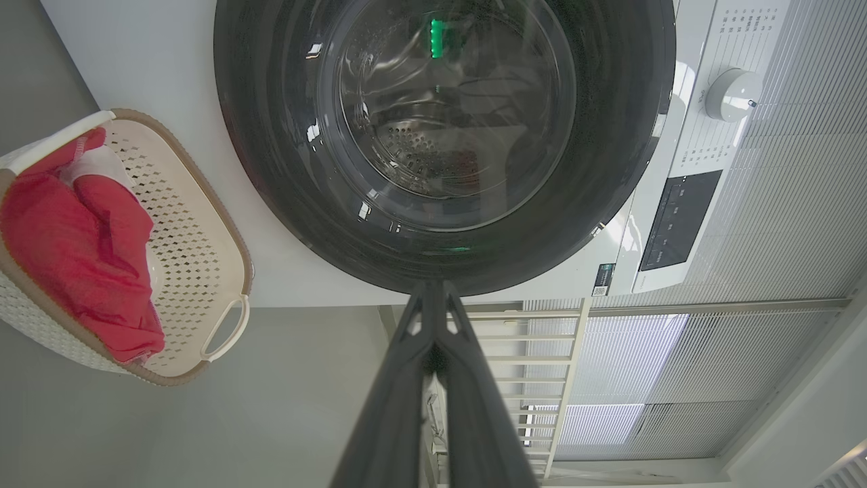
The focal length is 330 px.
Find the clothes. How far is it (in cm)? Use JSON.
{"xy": [75, 251], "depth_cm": 33.1}
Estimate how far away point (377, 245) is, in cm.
50.5
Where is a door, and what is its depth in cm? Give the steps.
Pixel: (271, 170)
Opposite edges: (235, 147), (651, 147)
Size in pixels = 651 - 235 = 416 px
True size ≈ 47.6 cm
Distance = focal length · true size / size in pixels = 330 · 47.6 / 416 = 37.8 cm
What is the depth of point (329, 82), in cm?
39.6
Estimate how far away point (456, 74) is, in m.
0.404
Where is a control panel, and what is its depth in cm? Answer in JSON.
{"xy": [673, 219], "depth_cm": 43.2}
